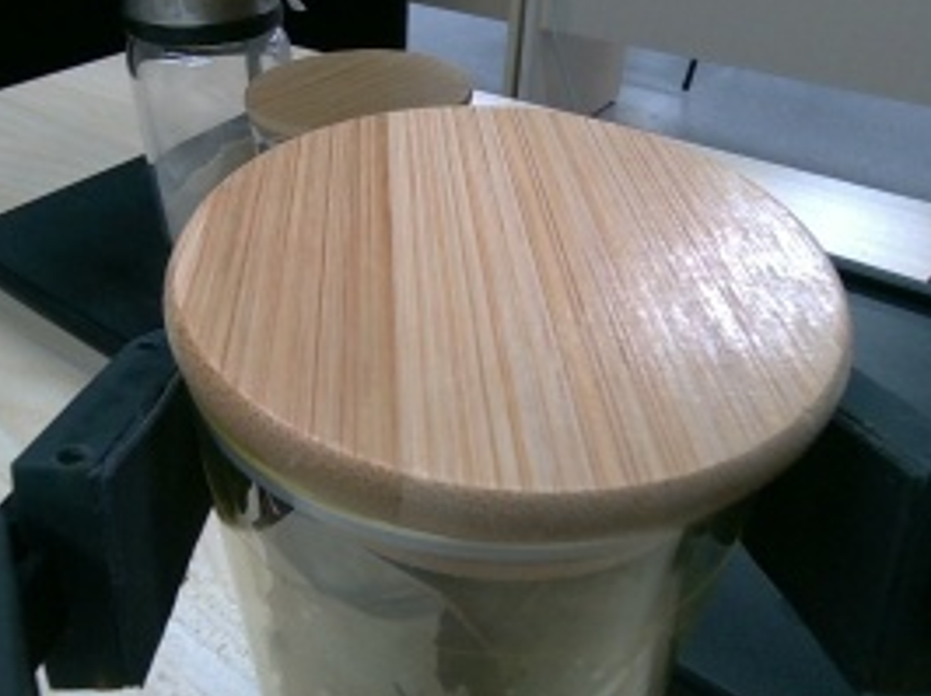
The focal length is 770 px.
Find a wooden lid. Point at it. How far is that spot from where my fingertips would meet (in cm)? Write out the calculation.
Where the fingertips would meet: pixel (455, 365), depth ≈ 11.2 cm
Wooden lid: pixel (512, 316), depth ≈ 7.1 cm
Forward = object depth - fingertip depth = 7.1 - 11.2 = -4.1 cm
Right of the fingertips ≈ 0.2 cm
Down from the fingertips ≈ -0.7 cm
Distance = √(forward² + right² + down²) = √((-4.1)² + 0.2² + (-0.7)²) = 4.2 cm
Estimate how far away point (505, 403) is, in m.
0.062
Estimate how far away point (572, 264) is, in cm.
7.8
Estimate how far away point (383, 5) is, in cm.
129.0
